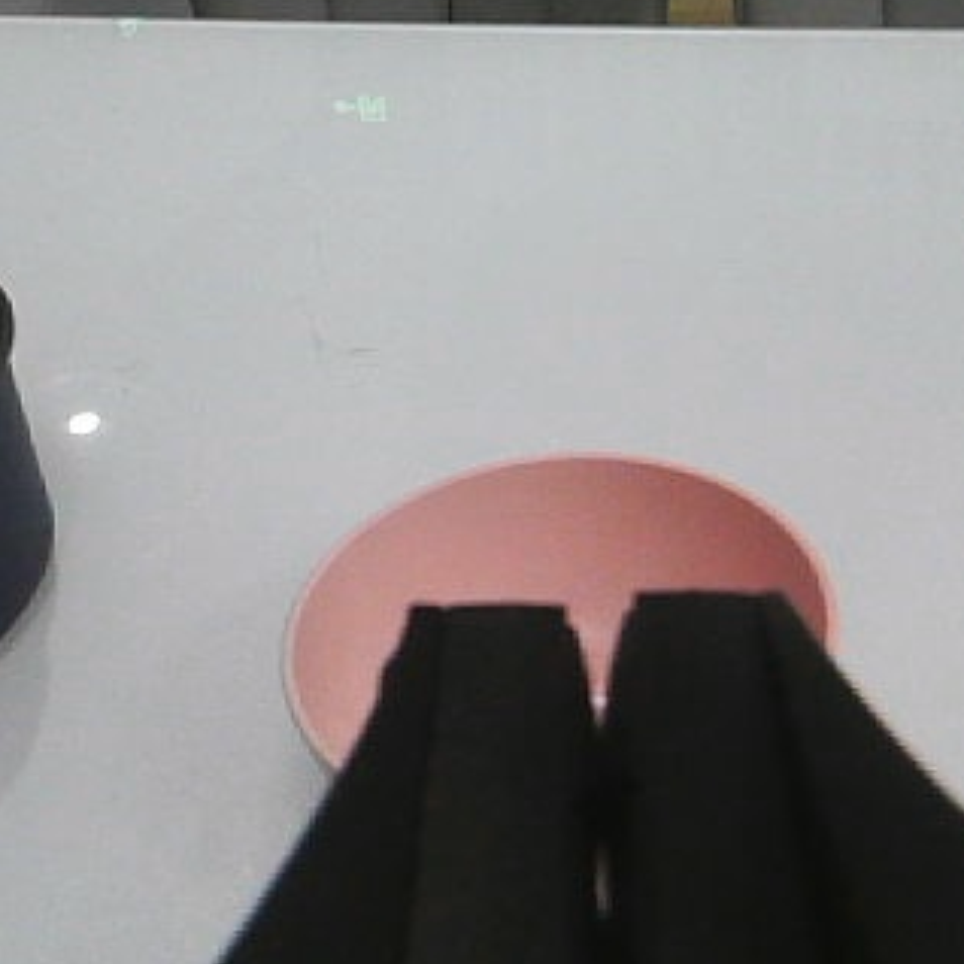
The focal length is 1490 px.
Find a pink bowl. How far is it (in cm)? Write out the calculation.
Position in the image: (583, 535)
Edge pixels: (286, 644), (791, 529)
Size in pixels = sqrt((791 - 286)**2 + (644 - 529)**2) = 518 px
Real size ~ 13.6 cm
Distance = focal length * real size / size in pixels = 1490 * 13.6 / 518 = 39.1 cm
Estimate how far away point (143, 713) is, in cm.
43.4
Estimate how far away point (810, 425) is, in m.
0.536
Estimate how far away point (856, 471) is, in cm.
51.0
